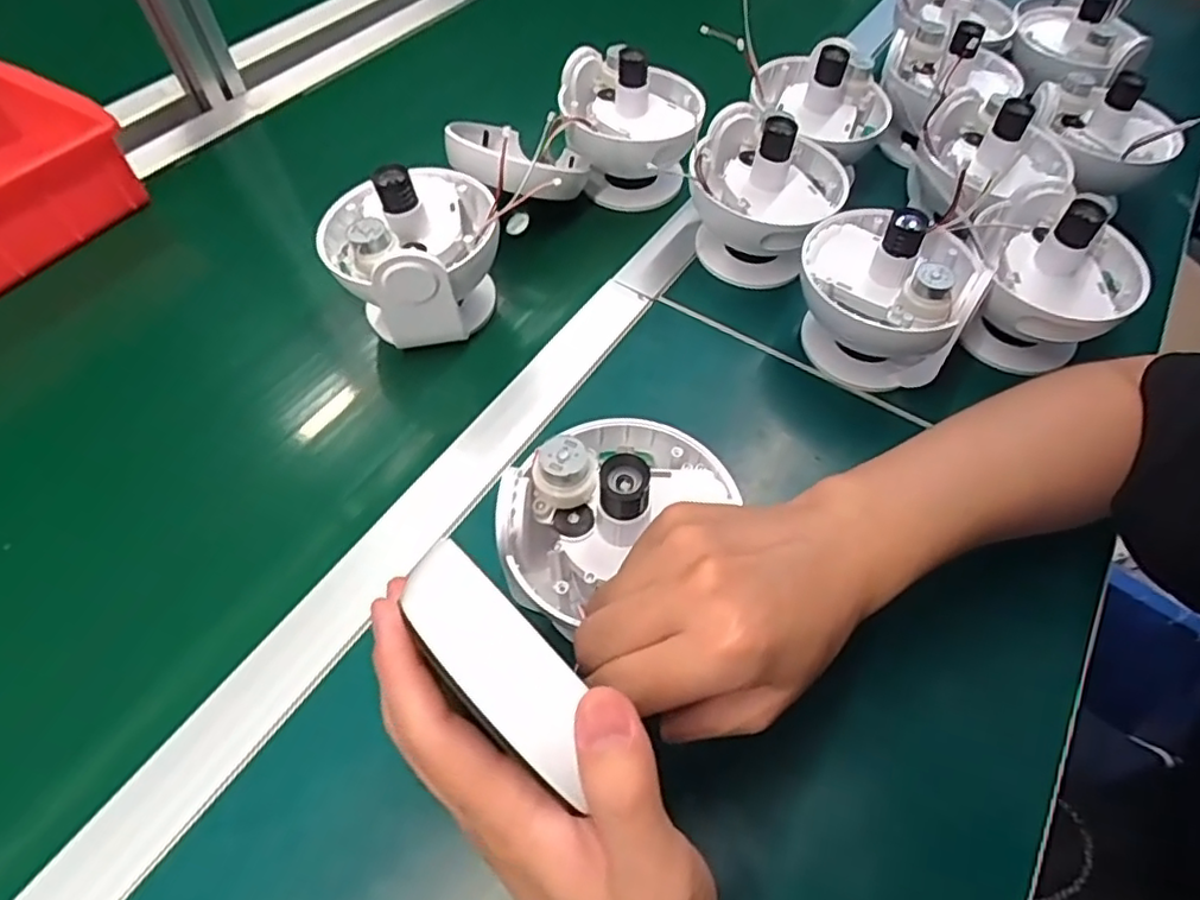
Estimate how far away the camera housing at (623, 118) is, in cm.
59.9
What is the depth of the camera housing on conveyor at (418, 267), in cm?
49.0
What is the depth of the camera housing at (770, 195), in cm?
54.4
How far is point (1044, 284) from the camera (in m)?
0.45
